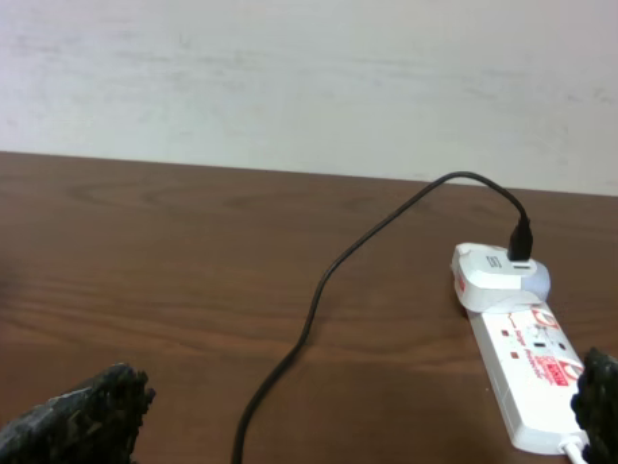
Is the white adapter positioned to the left or right of the gripper in this frame?
right
fingertips to the white adapter, forward component along the gripper's pointing direction only? Measure in mm. Just the number.
158
